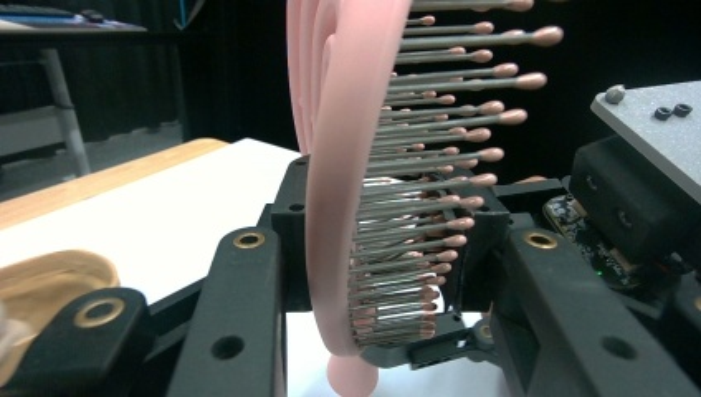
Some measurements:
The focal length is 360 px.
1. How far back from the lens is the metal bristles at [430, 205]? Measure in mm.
roughly 83 mm
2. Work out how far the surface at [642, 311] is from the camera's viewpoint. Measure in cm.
roughly 6.8 cm
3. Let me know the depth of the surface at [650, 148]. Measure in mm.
roughly 127 mm
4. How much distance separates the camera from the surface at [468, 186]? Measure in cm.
roughly 8.7 cm
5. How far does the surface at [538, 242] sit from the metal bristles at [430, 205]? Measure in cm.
roughly 2.4 cm
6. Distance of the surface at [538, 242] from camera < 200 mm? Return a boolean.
true
